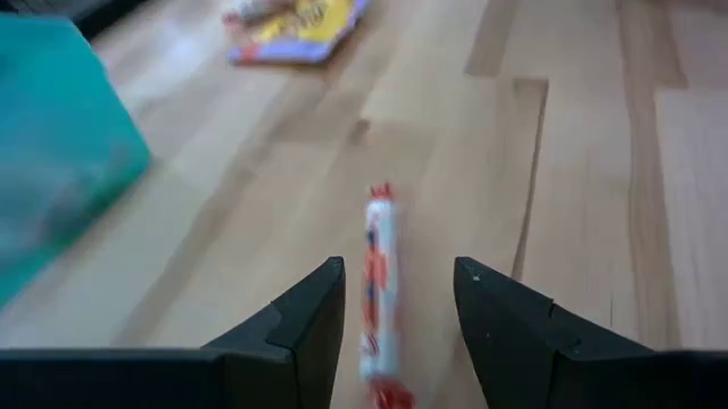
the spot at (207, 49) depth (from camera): 10.5 inches
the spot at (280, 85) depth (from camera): 8.6 inches
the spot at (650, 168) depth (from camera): 5.5 inches
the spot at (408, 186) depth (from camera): 6.1 inches
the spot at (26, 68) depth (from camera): 5.3 inches
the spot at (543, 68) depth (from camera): 7.4 inches
